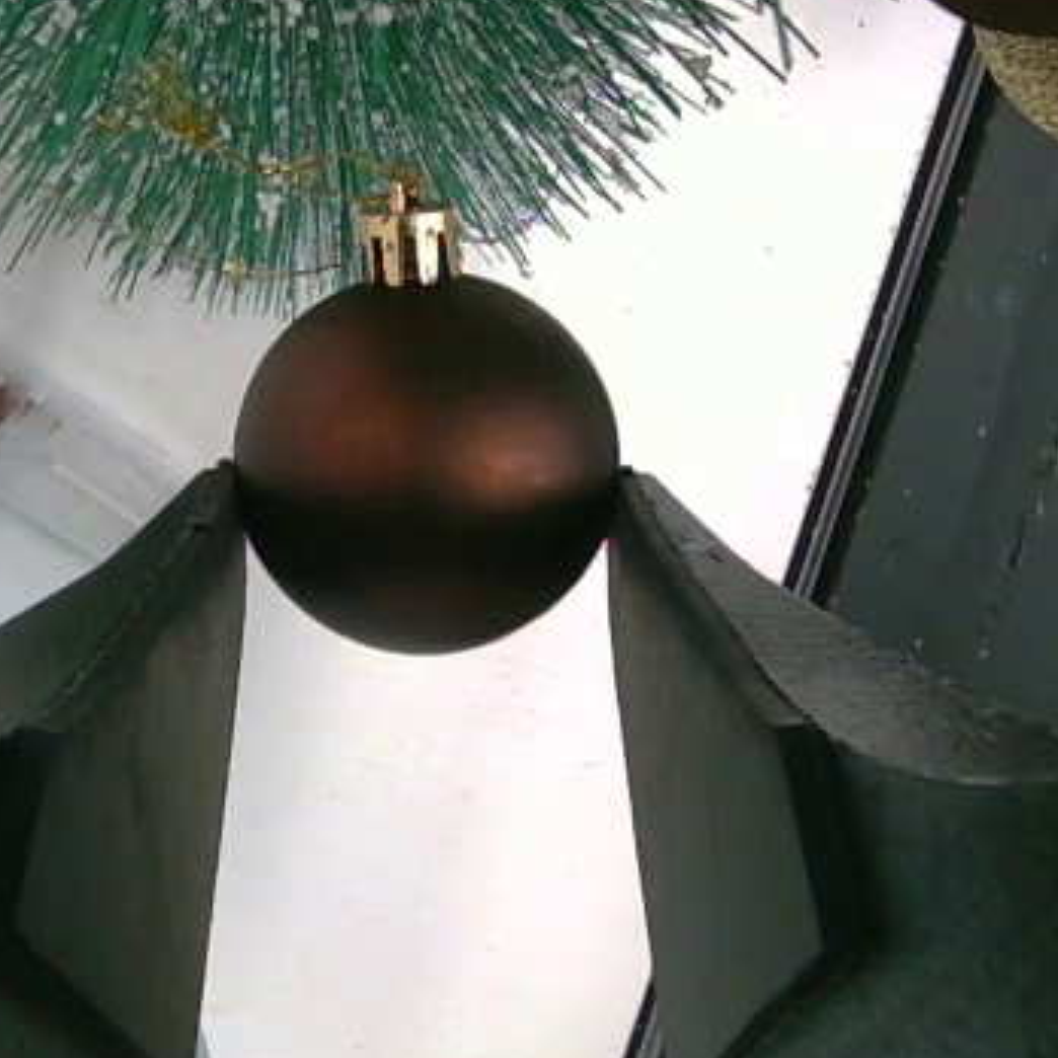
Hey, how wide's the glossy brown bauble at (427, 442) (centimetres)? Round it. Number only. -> 5
